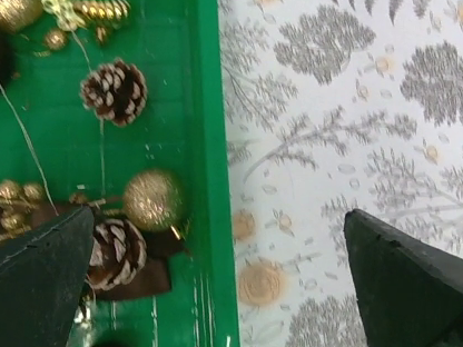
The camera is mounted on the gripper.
<question>If only the gripper can be moved, which way, right or left, should it go in the camera image to line up with the gold glitter bauble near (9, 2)?</question>
<answer>left</answer>
<question>Is the left half of the image free of the gold glitter bauble?</question>
<answer>no</answer>
